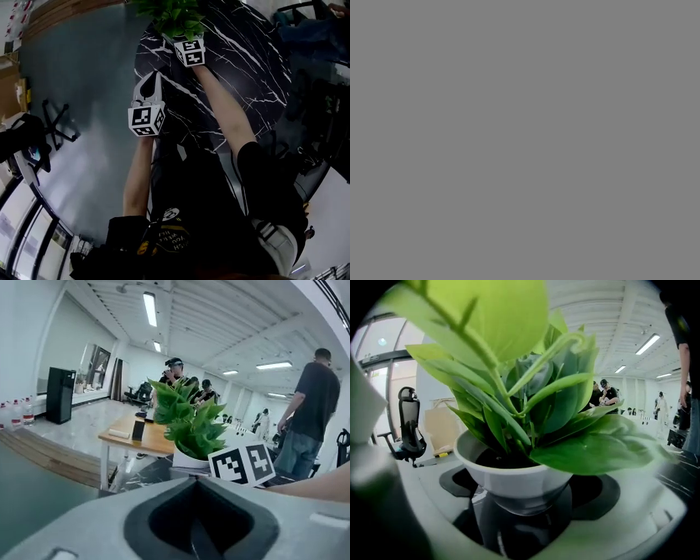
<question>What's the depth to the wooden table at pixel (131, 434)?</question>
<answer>Approximately 1.10 meters.</answer>
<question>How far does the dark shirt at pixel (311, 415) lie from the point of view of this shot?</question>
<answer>Approximately 0.70 meters.</answer>
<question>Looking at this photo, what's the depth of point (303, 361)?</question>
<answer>Approximately 1.90 meters.</answer>
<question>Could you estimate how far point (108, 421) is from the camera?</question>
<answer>Approximately 3.16 meters.</answer>
